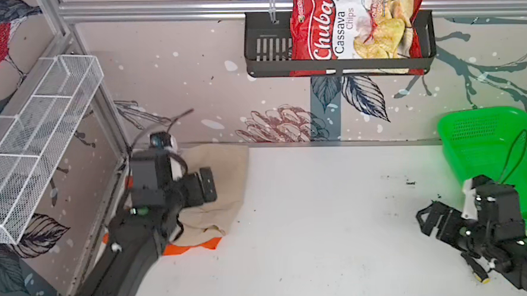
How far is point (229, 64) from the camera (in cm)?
109.0
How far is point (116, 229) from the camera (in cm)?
60.8
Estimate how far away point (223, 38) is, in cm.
101.7
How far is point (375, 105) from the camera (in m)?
1.196
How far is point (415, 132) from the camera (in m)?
1.251
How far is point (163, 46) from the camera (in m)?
1.032
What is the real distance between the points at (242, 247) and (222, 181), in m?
0.189
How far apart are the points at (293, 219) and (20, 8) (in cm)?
72.4
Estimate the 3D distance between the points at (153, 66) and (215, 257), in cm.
50.6
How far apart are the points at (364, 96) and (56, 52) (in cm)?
73.8
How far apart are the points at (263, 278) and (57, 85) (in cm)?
60.4
